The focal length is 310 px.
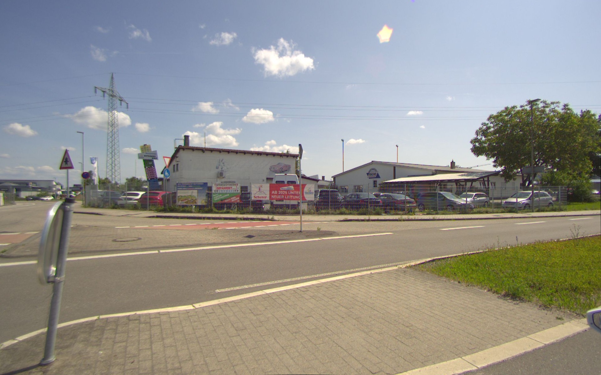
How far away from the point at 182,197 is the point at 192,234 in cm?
1161

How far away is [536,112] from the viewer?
3129 cm

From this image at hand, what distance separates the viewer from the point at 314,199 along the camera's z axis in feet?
64.5

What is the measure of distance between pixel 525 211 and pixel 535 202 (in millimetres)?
5556

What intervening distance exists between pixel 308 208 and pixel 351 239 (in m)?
10.6

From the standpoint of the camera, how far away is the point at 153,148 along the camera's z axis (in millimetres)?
41218

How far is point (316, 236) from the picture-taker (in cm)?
973

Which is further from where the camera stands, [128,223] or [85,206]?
[85,206]

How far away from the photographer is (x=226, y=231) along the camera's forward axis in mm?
10029

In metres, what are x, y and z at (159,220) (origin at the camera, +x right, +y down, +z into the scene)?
(-6.67, 1.37, 14.36)

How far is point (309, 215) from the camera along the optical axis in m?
17.9

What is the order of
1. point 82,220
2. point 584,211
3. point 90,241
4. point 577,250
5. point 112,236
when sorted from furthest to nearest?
point 584,211 → point 82,220 → point 112,236 → point 90,241 → point 577,250

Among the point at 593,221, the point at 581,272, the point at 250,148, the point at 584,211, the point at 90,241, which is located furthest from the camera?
the point at 250,148

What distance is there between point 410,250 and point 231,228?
612 cm

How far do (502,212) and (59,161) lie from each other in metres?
23.3

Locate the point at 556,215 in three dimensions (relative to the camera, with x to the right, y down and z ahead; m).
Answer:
(15.42, 1.50, 18.76)

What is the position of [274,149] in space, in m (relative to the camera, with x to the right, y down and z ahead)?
(-3.41, -4.63, 36.88)

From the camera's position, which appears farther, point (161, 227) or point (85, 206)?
point (85, 206)

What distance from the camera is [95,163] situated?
158ft

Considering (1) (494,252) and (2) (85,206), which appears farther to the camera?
(2) (85,206)

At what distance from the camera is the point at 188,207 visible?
20.1 m

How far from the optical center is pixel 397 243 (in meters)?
8.52

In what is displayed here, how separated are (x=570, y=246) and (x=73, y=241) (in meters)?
12.5
